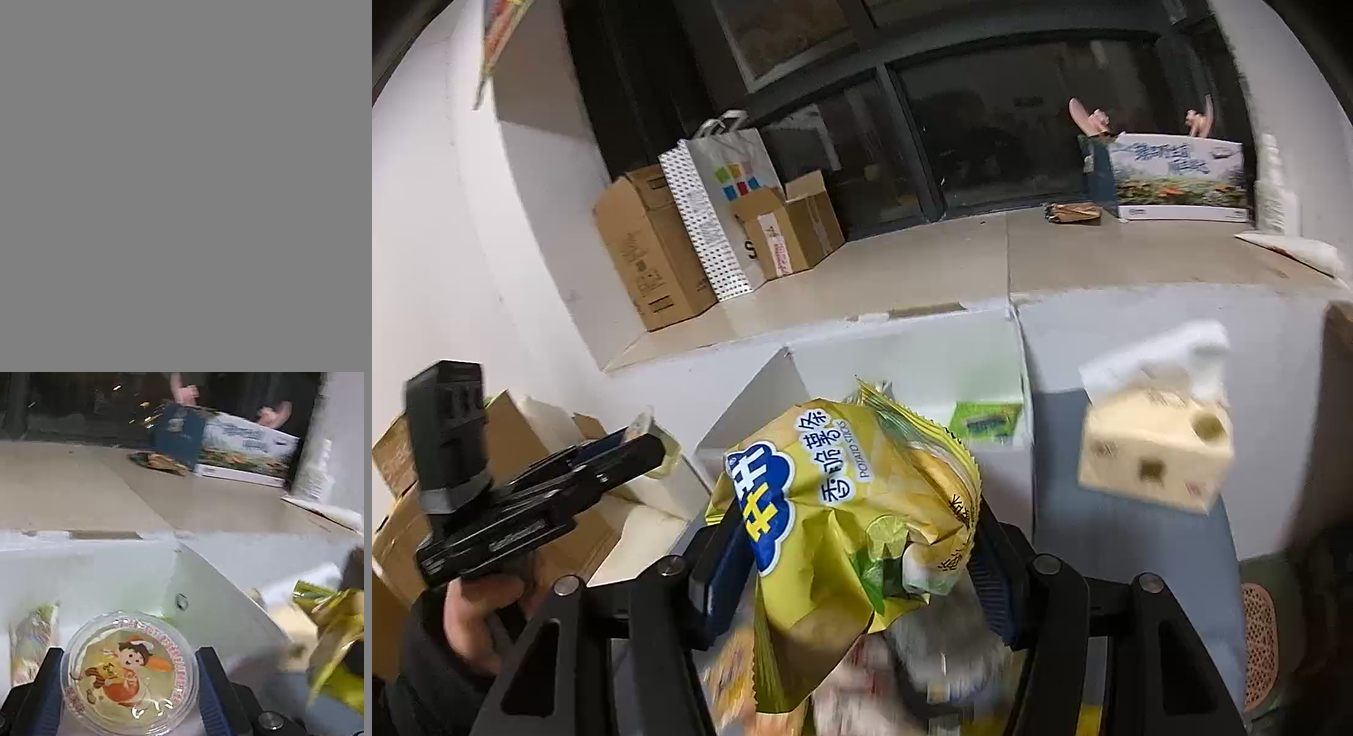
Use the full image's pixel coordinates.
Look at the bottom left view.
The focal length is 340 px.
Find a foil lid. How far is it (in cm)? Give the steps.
Position in the image: (129, 678)
Opposite edges: (63, 676), (195, 676)
Span in the image = 195 − 63 = 132 px
Real span ≈ 4.6 cm
Distance from the camera = focal length × real span / span in the image = 340 × 4.6 / 132 = 11.8 cm
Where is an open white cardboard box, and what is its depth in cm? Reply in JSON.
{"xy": [83, 573], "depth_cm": 39.5}
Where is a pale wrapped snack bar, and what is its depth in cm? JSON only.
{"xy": [34, 641], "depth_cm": 33.2}
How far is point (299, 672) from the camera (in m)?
0.421
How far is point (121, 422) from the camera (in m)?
0.891
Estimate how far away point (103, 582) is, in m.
0.416
